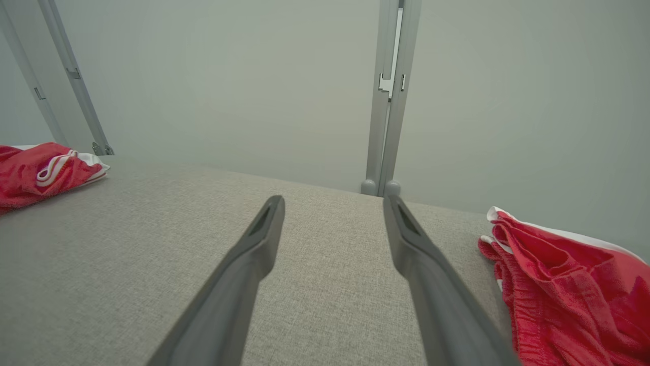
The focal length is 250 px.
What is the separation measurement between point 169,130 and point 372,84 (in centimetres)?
57.6

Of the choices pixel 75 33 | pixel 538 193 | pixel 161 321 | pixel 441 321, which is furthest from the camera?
pixel 75 33

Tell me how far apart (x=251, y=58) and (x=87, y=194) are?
0.399 m

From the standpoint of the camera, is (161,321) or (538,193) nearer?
(161,321)

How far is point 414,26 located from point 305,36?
0.678ft

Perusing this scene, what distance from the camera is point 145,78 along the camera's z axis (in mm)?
641

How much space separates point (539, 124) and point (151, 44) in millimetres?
866

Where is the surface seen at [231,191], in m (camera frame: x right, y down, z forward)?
(-0.125, 0.014, 0.336)

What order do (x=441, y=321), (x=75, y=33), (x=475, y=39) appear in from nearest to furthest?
(x=441, y=321) → (x=475, y=39) → (x=75, y=33)

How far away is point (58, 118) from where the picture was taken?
0.673 metres

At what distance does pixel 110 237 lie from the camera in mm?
250

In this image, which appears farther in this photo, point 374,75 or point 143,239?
point 374,75

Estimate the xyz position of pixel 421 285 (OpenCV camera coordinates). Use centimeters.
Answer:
(2.8, 3.0, 7.1)

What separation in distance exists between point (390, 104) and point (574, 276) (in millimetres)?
444

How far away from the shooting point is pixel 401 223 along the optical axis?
3.56 inches

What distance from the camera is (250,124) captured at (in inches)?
24.66

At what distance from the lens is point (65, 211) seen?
0.287 m

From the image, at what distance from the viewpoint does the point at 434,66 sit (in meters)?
0.469

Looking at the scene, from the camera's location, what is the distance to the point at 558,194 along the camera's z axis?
506 mm

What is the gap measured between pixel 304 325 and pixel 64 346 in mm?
164

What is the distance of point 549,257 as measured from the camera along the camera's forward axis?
0.158m

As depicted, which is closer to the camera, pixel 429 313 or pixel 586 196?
pixel 429 313

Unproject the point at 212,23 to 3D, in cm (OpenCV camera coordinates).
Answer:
(-24.4, -34.3, 53.3)
